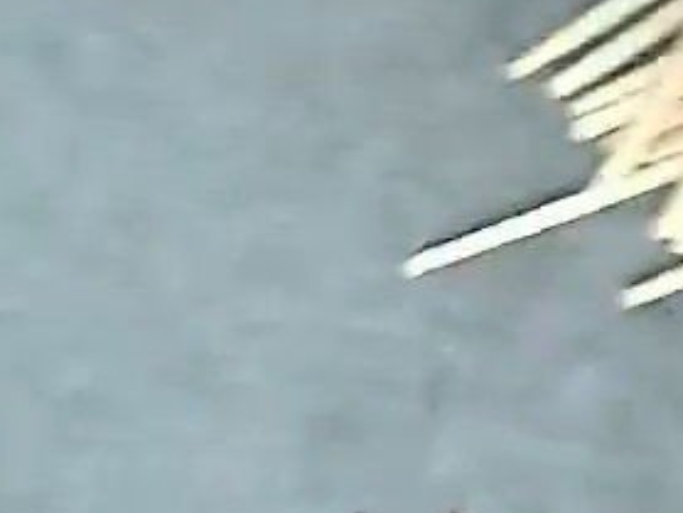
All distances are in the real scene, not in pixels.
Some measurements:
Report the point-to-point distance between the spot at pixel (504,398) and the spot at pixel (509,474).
2.2 cm
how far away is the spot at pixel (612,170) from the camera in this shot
26.7 cm
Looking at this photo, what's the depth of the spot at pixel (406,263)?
30.8 cm
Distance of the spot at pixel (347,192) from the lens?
31.7 cm
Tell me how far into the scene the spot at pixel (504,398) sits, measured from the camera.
29.6 cm
